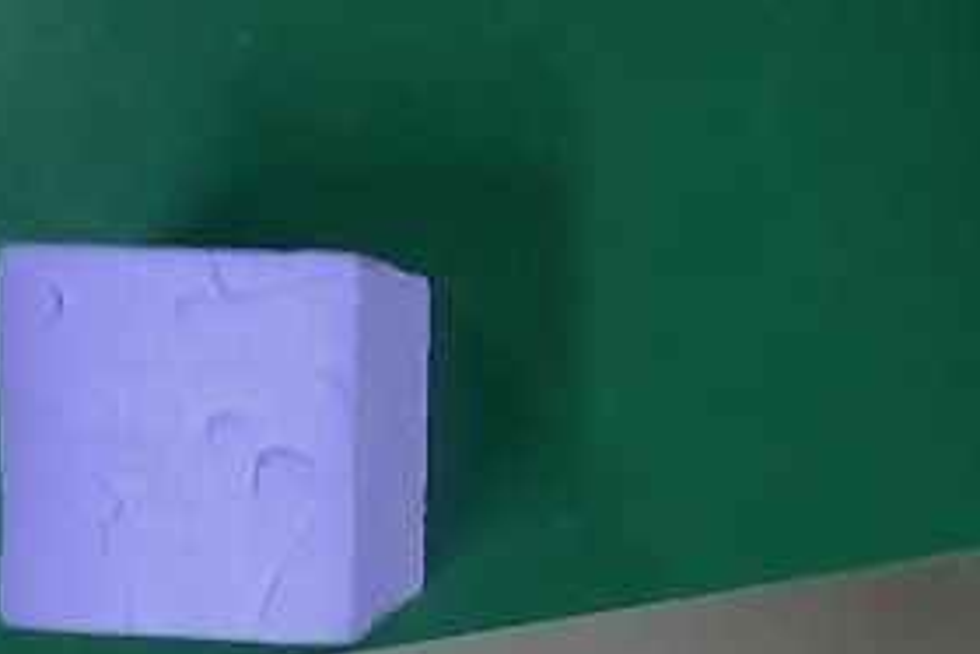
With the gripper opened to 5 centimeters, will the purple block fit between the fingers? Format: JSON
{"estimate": false}
